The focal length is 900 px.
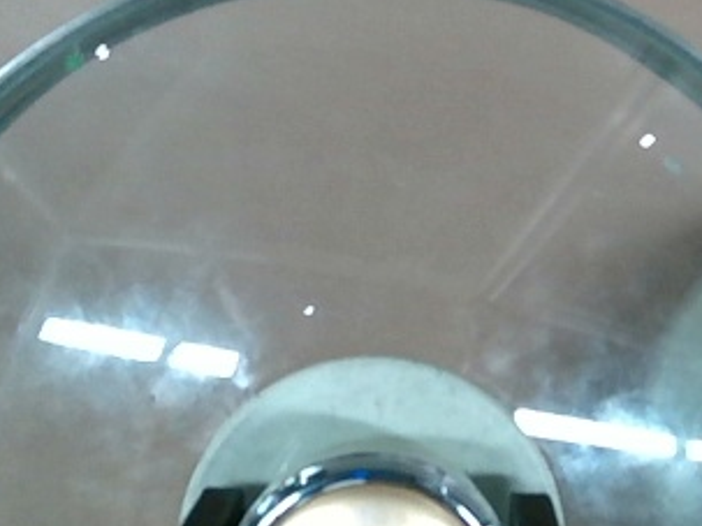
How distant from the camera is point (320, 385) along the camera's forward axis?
171 millimetres

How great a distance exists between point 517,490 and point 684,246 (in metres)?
0.381

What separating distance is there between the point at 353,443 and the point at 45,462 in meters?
0.112

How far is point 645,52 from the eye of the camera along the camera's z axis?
218mm

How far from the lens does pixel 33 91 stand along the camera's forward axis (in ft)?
0.702

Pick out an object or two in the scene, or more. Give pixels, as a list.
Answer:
- glass dome (357, 290)

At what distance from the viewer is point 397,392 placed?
170 mm

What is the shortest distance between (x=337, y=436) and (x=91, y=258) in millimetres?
109

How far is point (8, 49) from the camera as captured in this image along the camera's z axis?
1.742ft

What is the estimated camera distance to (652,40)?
21.5 cm

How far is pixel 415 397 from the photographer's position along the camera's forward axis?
170 millimetres

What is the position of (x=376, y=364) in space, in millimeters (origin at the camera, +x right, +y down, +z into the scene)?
(5, 20, 176)

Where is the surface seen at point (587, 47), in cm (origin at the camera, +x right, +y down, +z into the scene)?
(10.6, -9.6, 39.0)

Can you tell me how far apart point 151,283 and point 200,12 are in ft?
0.242

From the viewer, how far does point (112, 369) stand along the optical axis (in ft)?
0.800
